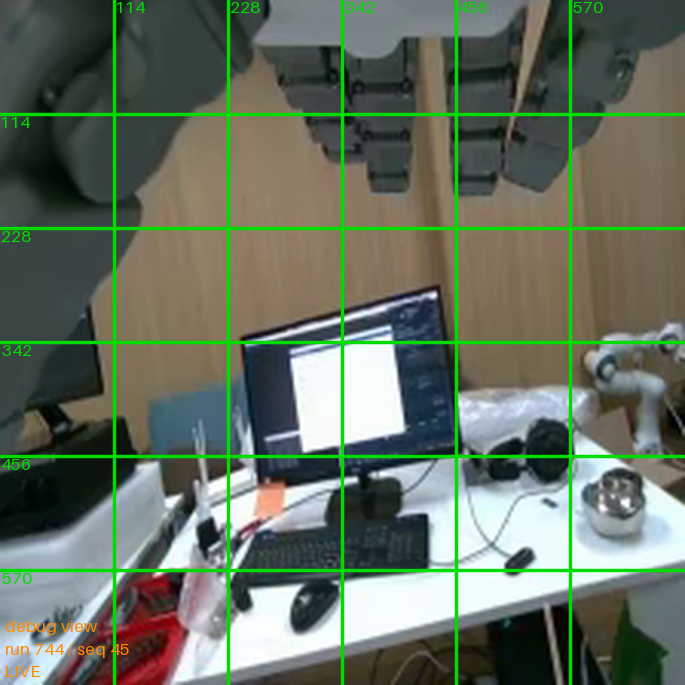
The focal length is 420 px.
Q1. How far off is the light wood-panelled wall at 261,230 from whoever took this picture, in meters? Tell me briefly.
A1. Approximately 2.811 meters.

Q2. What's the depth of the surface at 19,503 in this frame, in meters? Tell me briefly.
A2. The depth is 1.025 meters.

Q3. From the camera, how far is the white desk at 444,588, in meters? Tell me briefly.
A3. I'd say 0.784 meters.

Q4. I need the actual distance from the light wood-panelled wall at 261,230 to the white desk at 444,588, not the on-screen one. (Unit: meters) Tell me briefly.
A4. approx 2.346 meters

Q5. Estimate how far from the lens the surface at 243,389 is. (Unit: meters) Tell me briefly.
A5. Roughly 2.538 meters from the viewpoint.

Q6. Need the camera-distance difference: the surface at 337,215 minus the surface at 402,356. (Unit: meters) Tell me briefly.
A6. It's 1.675 meters farther away.

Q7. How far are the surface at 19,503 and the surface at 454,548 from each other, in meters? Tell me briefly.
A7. About 1.043 meters, straight-line.

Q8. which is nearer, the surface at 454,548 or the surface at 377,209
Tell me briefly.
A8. The surface at 454,548 is closer to the camera.

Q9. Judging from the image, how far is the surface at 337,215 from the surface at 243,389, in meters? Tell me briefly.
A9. approx 1.036 meters

